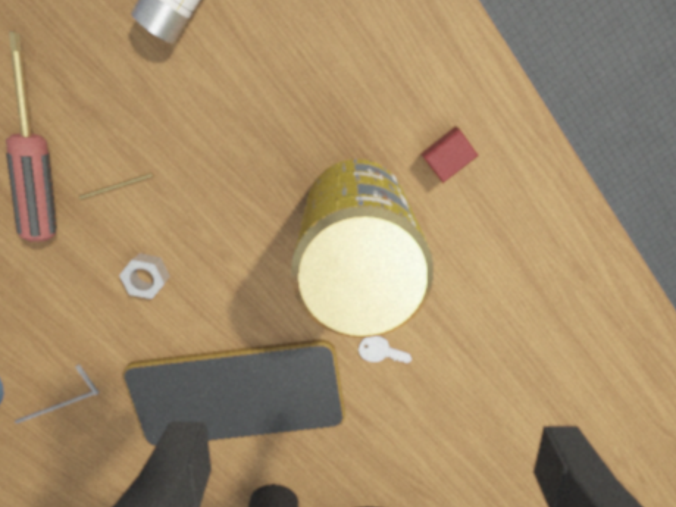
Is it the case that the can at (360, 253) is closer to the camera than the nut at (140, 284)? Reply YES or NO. YES
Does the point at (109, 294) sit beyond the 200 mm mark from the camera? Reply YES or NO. YES
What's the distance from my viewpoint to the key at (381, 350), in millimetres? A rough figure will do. Depth: 384 mm.
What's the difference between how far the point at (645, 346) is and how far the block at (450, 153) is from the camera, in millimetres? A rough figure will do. The gap is 67 mm.
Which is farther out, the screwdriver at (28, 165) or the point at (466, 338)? The point at (466, 338), I'd say.
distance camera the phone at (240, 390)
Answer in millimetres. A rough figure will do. Roughly 391 mm from the viewpoint.
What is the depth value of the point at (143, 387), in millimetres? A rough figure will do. Looks like 391 mm.
